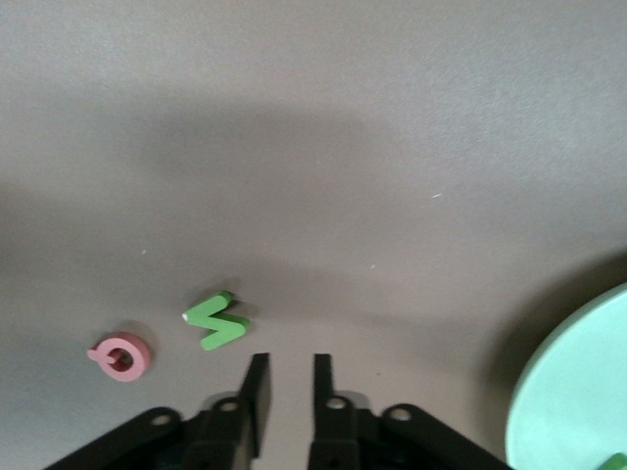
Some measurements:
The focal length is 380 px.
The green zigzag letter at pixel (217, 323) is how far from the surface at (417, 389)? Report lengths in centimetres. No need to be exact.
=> The distance of the surface at (417, 389) from the green zigzag letter at pixel (217, 323) is about 13 centimeters.
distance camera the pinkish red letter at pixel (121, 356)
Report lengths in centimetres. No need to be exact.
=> The z-distance from the camera to the pinkish red letter at pixel (121, 356) is 25 centimeters.
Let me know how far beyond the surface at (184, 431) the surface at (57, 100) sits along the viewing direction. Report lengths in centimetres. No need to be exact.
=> Relative to the surface at (184, 431), the surface at (57, 100) is further back by 10 centimeters.
